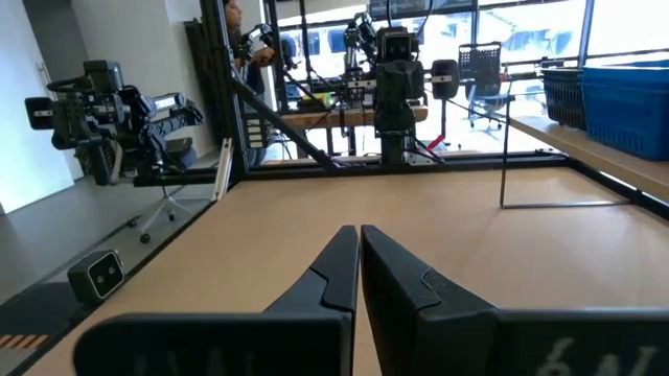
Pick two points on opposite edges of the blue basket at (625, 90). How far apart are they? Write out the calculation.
True size ≈ 7.3 cm
Edges: (626, 66), (626, 150)
Apparent size = 150 - 66 = 84 px
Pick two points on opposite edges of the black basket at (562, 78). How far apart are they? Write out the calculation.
True size ≈ 6.8 cm
Edges: (562, 68), (566, 125)
Apparent size = √((566 - 562)² + (125 - 68)²) = 57 px
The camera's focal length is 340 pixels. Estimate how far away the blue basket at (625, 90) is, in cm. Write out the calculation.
Distance from the camera = focal length · true size / apparent size = 340 · 7.3 / 84 = 29.5 cm
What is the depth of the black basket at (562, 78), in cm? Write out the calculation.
Distance from the camera = focal length · true size / apparent size = 340 · 6.8 / 57 = 40.6 cm
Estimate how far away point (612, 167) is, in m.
0.282
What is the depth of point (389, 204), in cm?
58.7
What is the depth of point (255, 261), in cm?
45.7
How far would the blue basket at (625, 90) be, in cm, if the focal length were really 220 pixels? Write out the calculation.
Distance from the camera = focal length · true size / apparent size = 220 · 7.3 / 84 = 19.1 cm
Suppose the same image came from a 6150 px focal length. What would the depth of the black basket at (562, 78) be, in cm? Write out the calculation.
Distance from the camera = focal length · true size / apparent size = 6150 · 6.8 / 57 = 733.7 cm
